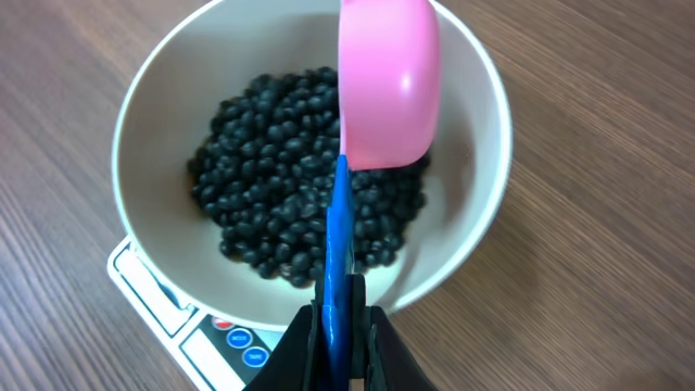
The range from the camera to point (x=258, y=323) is 12.7 cm.
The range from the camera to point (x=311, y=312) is 8.5 cm.
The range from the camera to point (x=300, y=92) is 20.5 cm.
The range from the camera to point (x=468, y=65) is 16.3 cm.
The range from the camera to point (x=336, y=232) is 9.7 cm.
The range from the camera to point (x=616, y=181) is 23.0 cm.
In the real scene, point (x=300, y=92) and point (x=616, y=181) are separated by 21.3 cm, point to point.
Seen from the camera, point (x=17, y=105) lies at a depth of 29.5 cm.
